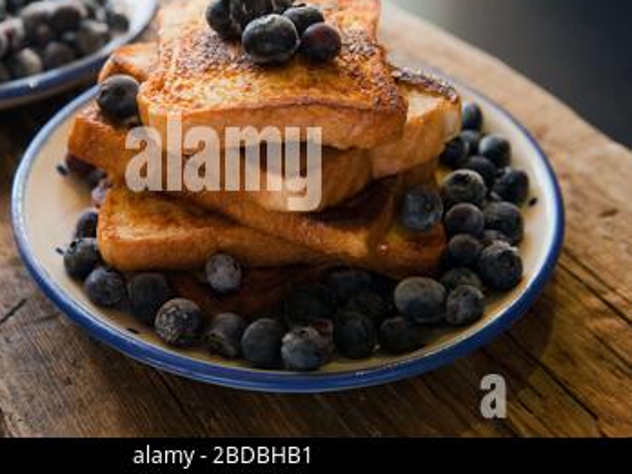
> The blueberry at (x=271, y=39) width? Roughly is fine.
19 millimeters
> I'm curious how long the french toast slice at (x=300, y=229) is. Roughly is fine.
111 millimeters
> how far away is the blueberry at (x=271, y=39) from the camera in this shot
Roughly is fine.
522 millimeters
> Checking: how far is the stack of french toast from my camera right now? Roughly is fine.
513 millimeters
